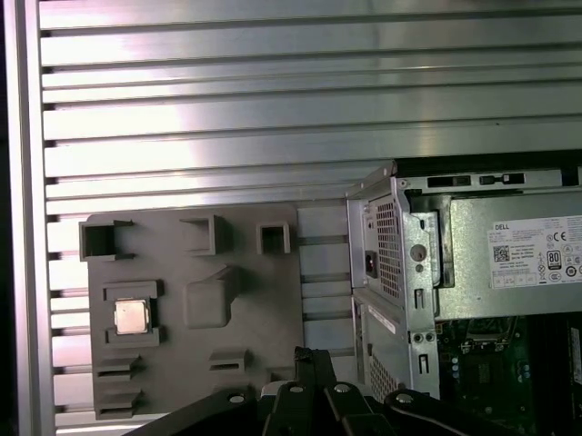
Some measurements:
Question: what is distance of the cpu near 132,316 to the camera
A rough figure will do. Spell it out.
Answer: three hundred fifty-six millimetres

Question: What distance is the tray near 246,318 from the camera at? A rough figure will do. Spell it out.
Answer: three hundred seventy-two millimetres

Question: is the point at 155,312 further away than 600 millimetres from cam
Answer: no

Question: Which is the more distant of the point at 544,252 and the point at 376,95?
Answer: the point at 376,95

